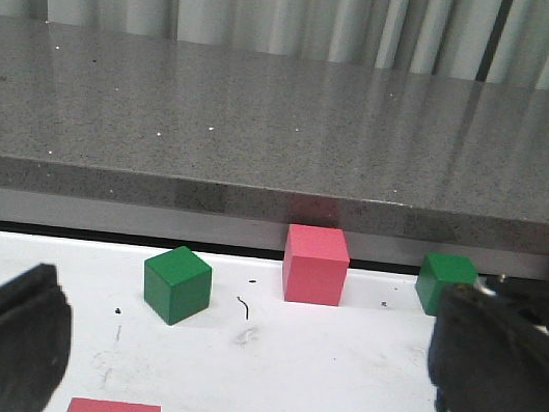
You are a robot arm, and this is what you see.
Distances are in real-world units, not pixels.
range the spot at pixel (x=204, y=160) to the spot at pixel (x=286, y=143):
0.128m
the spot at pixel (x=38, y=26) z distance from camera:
1.009m
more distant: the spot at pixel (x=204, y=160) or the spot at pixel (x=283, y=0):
the spot at pixel (x=283, y=0)
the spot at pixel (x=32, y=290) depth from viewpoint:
0.083m
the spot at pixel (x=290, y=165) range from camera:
0.616m
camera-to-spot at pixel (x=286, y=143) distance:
0.672m
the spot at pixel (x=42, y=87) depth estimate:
0.723m
